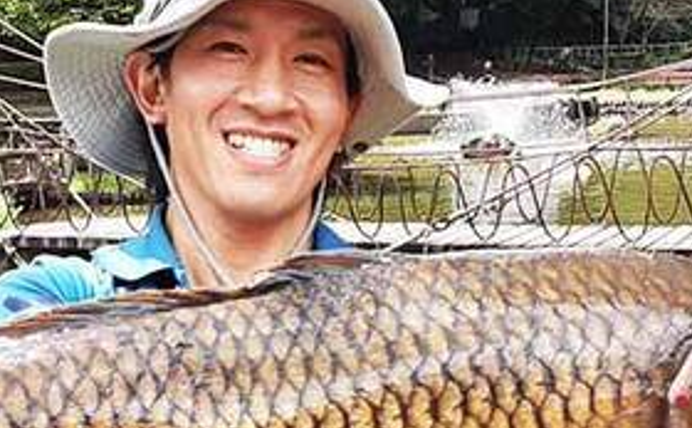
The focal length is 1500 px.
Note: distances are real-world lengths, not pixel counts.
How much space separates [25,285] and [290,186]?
34 centimetres

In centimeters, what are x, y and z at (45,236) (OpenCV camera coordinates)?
(-239, 17, 1186)

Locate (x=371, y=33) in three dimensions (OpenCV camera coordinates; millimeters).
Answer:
(31, -224, 1900)

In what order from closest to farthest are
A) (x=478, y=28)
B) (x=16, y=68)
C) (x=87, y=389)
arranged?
(x=87, y=389) < (x=16, y=68) < (x=478, y=28)

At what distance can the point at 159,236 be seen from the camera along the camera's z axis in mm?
1906

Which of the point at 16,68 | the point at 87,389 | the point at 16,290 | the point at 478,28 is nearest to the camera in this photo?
the point at 87,389

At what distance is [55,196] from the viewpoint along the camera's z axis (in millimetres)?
16221

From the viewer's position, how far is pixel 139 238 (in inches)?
77.0

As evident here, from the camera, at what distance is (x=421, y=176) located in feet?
70.4

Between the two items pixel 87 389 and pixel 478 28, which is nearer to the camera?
pixel 87 389

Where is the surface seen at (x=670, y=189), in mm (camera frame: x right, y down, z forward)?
(4158, -304, 19757)

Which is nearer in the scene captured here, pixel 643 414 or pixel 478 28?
pixel 643 414

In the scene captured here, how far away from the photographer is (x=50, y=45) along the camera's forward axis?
200cm

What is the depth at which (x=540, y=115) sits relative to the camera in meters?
28.3

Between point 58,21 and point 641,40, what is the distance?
26730 millimetres

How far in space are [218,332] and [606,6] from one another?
39185 mm

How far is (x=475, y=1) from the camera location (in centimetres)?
4157

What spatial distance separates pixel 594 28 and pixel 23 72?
22.2 meters

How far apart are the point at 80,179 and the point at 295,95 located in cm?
1674

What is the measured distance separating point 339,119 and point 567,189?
17014 millimetres

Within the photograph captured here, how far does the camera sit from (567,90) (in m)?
10.4

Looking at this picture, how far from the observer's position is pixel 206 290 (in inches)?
61.1

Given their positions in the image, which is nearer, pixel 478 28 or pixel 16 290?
pixel 16 290
